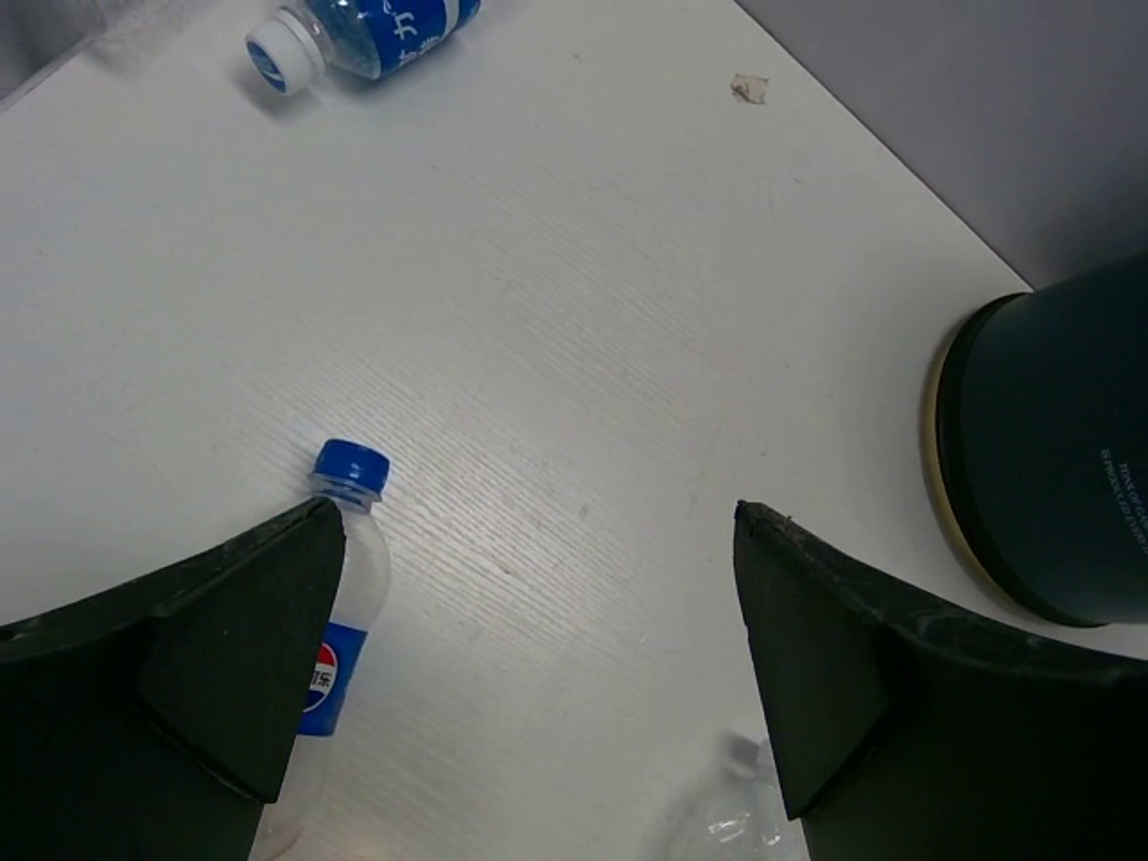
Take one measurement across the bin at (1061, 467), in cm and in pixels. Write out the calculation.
True size ≈ 20.4 cm
Opposite edges: (1035, 293), (1035, 614)
Size in pixels = 614 - 293 = 321 px
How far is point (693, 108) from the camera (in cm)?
44.0
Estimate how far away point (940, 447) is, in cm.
44.8
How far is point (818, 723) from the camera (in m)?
0.099
